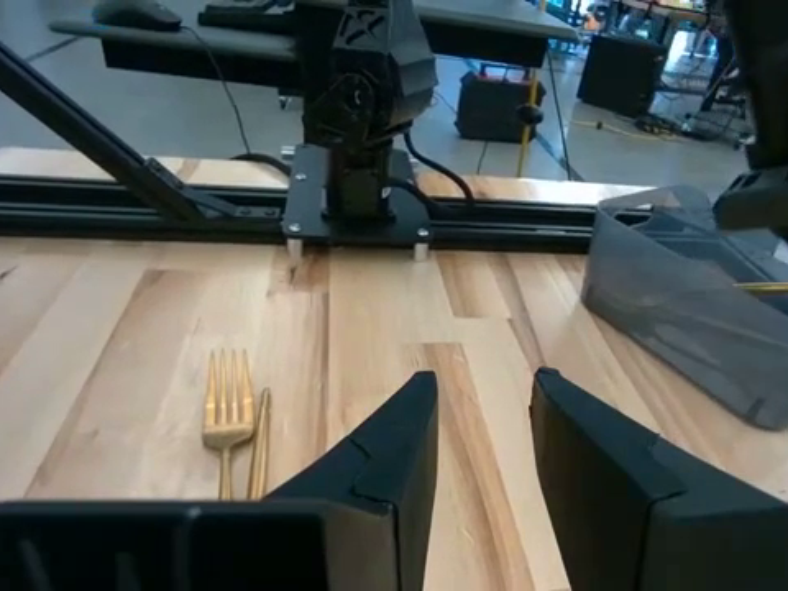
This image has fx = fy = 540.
Would the grey bin at x=762, y=345 have to move rightward in the picture to reach its centre? -> No.
Does the grey bin at x=762, y=345 fall inside the left half of the frame? -> No.
